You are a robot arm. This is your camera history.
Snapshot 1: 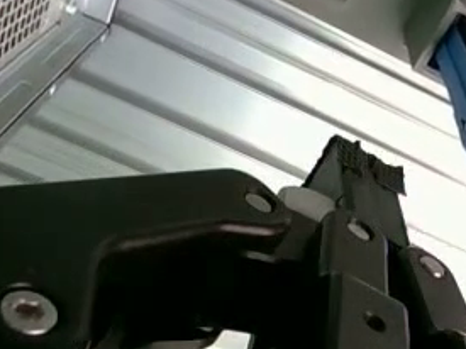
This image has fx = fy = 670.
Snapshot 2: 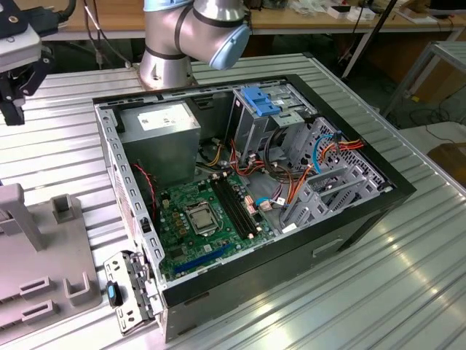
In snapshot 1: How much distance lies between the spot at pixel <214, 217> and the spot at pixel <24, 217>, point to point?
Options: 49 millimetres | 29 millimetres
29 millimetres
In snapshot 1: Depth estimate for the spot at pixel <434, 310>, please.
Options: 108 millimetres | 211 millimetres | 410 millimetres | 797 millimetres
108 millimetres
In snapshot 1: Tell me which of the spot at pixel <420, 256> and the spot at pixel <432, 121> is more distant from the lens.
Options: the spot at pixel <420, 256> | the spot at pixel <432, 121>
the spot at pixel <432, 121>
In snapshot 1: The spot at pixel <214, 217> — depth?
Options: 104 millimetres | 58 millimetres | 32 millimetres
104 millimetres
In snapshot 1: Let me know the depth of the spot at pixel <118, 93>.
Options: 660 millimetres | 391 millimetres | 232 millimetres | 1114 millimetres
391 millimetres
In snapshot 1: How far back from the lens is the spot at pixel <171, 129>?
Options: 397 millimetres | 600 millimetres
397 millimetres
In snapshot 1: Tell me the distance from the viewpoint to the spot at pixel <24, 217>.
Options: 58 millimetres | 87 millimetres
87 millimetres
